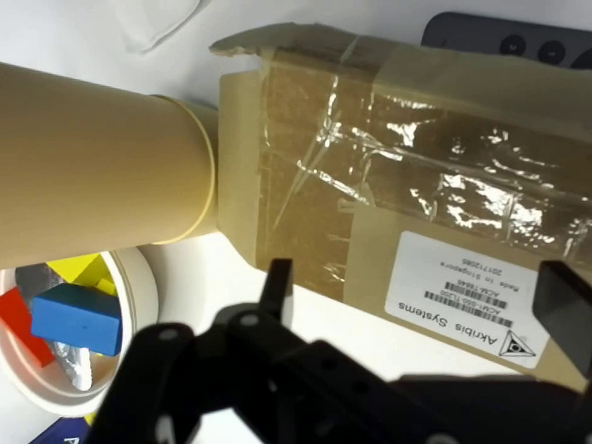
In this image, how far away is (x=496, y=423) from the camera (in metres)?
0.08

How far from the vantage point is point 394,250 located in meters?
0.22

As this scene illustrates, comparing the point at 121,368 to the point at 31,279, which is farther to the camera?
the point at 31,279

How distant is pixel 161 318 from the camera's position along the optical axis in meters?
0.37

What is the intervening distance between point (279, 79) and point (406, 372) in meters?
0.20

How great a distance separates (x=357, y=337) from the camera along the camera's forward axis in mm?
298

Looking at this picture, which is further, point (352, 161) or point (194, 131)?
point (194, 131)

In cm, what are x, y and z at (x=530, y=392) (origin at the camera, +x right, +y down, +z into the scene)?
(4.7, 3.5, 8.9)

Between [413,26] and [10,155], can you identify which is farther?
[413,26]

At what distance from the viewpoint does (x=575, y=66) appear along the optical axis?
21.3 centimetres

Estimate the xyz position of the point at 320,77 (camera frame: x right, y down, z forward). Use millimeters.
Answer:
(11, -66, 206)

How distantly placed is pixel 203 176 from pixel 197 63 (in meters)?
0.11

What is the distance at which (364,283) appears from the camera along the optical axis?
0.23 metres

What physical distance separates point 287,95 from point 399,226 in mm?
83

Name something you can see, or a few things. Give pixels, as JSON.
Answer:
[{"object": "white label", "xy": [465, 303]}]

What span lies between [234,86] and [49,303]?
0.648 ft

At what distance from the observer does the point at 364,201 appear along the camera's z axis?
0.721ft

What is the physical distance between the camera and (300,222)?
23.8 centimetres
